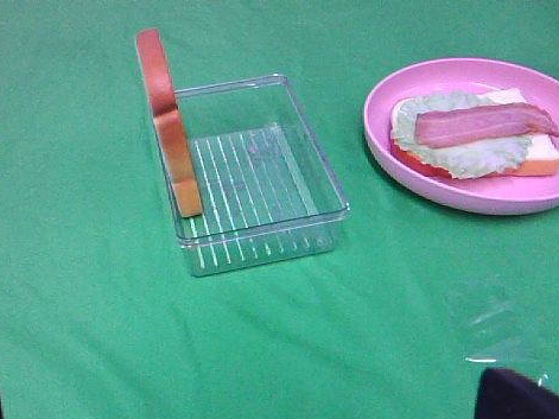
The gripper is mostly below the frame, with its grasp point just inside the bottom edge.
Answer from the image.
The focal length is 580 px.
whats the distance to the plate at <488, 196> from the gripper fingers
(in cm)
Answer: 40.7cm
